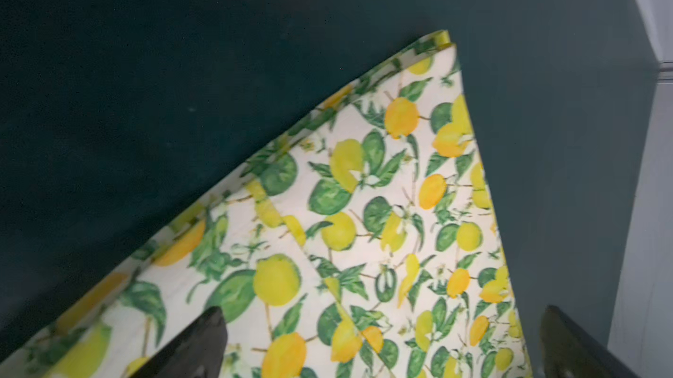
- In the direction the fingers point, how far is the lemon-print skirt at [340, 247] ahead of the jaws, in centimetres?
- About 6.5 centimetres, forward only.
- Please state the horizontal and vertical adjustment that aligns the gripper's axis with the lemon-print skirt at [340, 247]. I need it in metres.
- Move 0.019 metres left and 0.029 metres down.
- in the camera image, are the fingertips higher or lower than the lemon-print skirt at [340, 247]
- The fingertips are lower in the camera image.
